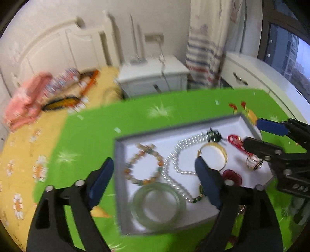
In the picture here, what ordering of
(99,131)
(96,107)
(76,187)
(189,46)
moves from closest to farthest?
(76,187)
(99,131)
(96,107)
(189,46)

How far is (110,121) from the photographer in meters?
0.287

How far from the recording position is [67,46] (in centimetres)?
69.9

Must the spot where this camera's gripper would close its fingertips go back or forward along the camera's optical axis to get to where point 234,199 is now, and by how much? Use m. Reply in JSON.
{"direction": "back", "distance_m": 0.079}

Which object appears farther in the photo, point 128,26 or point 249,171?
point 128,26

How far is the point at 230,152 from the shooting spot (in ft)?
0.659

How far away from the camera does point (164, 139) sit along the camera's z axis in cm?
23.4

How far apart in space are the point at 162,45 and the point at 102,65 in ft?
1.976

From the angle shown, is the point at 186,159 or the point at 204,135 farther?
the point at 204,135

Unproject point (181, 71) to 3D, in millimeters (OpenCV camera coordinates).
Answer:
(190, -404, 780)

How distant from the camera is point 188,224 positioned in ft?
0.426

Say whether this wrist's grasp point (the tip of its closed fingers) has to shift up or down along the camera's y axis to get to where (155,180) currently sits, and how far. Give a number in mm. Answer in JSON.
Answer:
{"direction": "down", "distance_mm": 52}

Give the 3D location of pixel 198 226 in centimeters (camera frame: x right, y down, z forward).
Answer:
(6.3, 13.9, 11.7)

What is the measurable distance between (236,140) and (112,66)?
1.144 meters

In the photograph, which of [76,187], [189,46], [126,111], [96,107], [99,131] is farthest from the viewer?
[189,46]

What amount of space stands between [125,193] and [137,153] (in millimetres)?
77

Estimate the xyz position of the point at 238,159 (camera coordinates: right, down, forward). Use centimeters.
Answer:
(16.5, 6.3, 18.8)

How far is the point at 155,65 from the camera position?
86.7 centimetres

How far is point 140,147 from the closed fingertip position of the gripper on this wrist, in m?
0.098

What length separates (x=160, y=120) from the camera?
0.901ft

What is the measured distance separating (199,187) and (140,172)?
103mm

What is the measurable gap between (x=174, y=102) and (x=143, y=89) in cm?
59.1

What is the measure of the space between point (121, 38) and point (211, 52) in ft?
2.564

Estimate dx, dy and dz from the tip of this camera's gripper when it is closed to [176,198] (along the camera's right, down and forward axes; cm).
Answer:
(3.2, 6.7, 1.8)

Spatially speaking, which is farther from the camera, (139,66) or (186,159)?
(139,66)

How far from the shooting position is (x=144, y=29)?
80.5 cm

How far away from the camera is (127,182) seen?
18.5 centimetres
